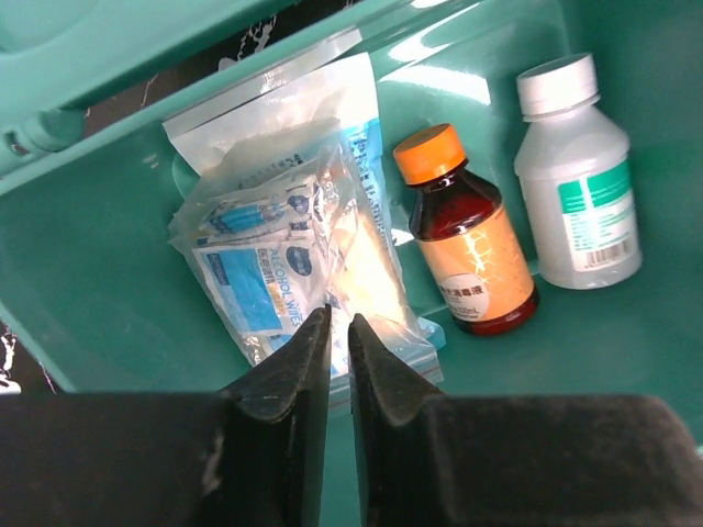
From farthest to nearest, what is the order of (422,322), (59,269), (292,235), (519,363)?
(422,322) → (519,363) → (292,235) → (59,269)

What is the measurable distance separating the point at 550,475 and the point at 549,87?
7.04 inches

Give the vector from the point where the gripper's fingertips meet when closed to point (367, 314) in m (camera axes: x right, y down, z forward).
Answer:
(0.013, 0.003, 0.048)

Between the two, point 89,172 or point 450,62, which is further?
point 450,62

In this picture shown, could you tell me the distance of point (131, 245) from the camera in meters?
0.166

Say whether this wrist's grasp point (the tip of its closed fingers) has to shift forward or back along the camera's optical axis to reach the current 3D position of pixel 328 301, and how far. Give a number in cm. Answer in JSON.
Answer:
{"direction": "forward", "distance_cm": 3.2}

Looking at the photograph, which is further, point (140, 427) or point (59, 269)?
point (59, 269)

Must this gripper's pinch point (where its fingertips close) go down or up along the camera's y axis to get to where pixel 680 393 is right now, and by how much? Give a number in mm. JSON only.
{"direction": "down", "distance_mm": 26}

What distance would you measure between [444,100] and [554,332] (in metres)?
0.120

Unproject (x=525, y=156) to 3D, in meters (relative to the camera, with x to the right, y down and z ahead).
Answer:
(0.081, -0.049, 0.190)

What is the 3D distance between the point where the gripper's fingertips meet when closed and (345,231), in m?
0.048

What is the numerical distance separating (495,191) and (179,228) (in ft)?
0.462

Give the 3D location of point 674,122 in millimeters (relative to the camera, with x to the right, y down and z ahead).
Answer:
(118, -51, 152)

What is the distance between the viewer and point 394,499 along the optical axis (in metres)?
0.052

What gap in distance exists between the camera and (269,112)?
185mm

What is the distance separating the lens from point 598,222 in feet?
0.601

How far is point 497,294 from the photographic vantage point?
19.8cm

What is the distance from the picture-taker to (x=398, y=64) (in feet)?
0.647

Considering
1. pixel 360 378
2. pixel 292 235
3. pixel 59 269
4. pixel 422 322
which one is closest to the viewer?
pixel 360 378

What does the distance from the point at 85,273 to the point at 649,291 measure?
22.8 centimetres

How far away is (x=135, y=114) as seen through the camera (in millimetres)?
92

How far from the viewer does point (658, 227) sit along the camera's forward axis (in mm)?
183

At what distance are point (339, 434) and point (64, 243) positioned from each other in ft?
0.463

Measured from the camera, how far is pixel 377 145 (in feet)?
0.641

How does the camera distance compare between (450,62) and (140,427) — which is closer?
(140,427)

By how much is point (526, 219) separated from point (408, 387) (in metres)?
0.170

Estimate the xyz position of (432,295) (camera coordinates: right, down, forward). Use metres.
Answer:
(0.050, 0.017, 0.245)
